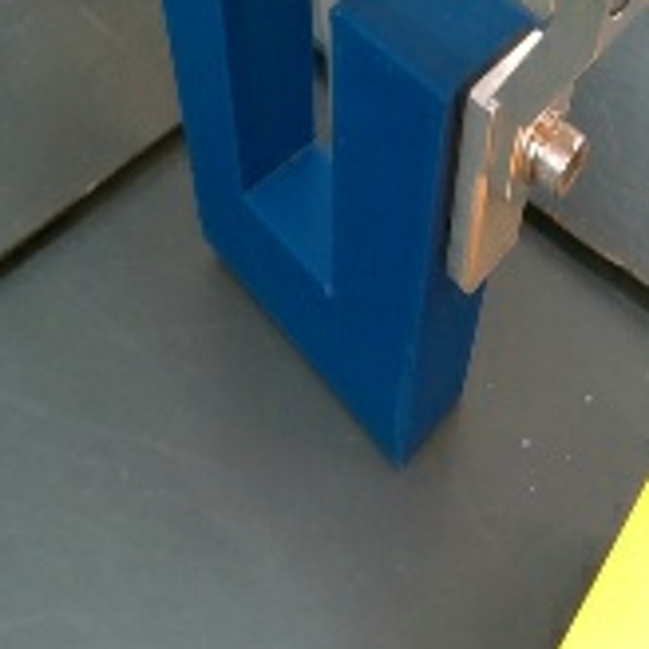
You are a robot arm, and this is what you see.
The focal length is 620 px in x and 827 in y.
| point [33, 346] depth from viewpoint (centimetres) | 21.8 |
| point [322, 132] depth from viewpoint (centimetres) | 26.8 |
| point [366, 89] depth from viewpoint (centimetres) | 13.4 |
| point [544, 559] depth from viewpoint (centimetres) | 17.0 |
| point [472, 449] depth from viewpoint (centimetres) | 18.9 |
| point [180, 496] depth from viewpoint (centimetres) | 18.7 |
